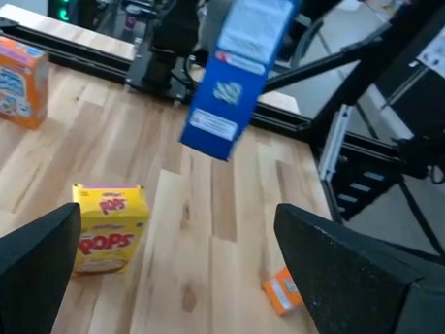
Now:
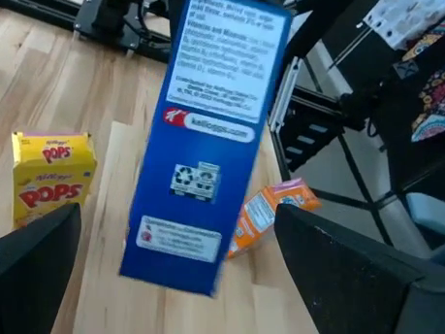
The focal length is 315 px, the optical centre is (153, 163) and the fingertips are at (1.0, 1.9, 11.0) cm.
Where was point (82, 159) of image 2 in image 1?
[136, 211]
